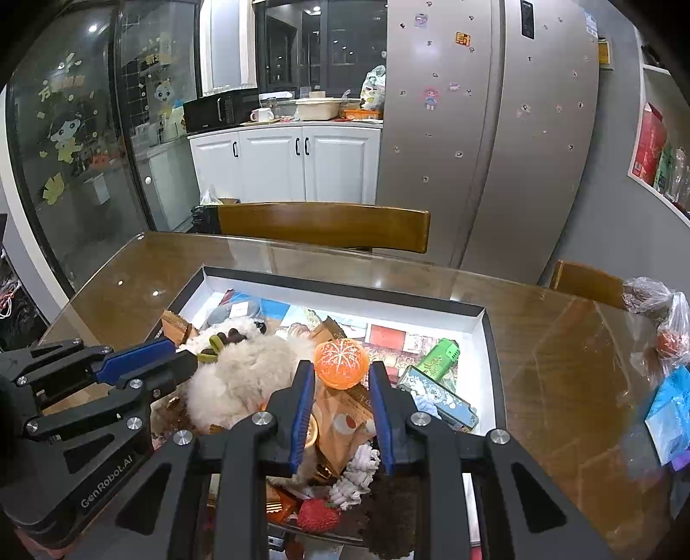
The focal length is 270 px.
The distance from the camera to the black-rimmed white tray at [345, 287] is 0.259 meters.
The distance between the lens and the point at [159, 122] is 1.371 meters.
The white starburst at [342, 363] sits 0.115 meters from the camera.
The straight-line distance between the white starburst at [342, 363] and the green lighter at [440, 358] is 0.136 meters.
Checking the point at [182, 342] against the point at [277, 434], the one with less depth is the point at [277, 434].
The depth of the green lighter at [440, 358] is 0.217 meters.
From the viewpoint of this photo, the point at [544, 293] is 0.315 meters away.
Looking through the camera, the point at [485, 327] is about 0.227 meters away.
